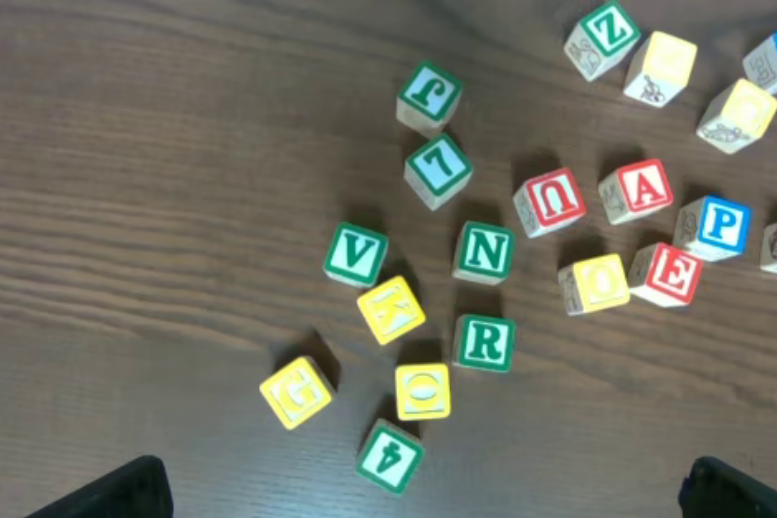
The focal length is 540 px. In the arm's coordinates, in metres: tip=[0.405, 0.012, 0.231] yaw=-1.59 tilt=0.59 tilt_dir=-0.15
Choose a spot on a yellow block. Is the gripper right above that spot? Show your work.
Yellow block: pixel (390, 308)
Going straight down, the gripper lands at: (385, 402)
Error right in the picture ~ 0.001 m
Error up in the picture ~ 0.054 m
Picture right, in the arm's axes = (cos(yaw), sin(yaw)) = (cos(-1.59), sin(-1.59)) = (-0.019, -1.000)
Picture up, in the arm's axes = (-sin(yaw), cos(yaw)) = (1.000, -0.019)
Move = error right * picture right + error up * picture up = 0.001 * (-0.019, -1.000) + 0.054 * (1.000, -0.019) = (0.054, -0.002) m
Goal = tip + move = (0.405, 0.012) + (0.054, -0.002) = (0.459, 0.010) m
Length of the move = sqrt(0.054**2 + (-0.002)**2) = 0.054 m
Lined up (within 0.02 m)? 0.054 >= 0.02, so no
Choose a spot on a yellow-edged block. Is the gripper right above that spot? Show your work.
Yellow-edged block: pixel (295, 389)
Going straight down, the gripper lands at: (385, 402)
Error right in the picture ~ -0.051 m
Error up in the picture ~ 0.008 m
Picture right, in the arm's axes = (cos(yaw), sin(yaw)) = (cos(-1.59), sin(-1.59)) = (-0.019, -1.000)
Picture up, in the arm's axes = (-sin(yaw), cos(yaw)) = (1.000, -0.019)
Move = error right * picture right + error up * picture up = -0.051 * (-0.019, -1.000) + 0.008 * (1.000, -0.019) = (0.009, 0.051) m
Goal = tip + move = (0.405, 0.012) + (0.009, 0.051) = (0.414, 0.063) m
Length of the move = sqrt(0.009**2 + 0.051**2) = 0.052 m
Lined up (within 0.02 m)? 0.052 >= 0.02, so no
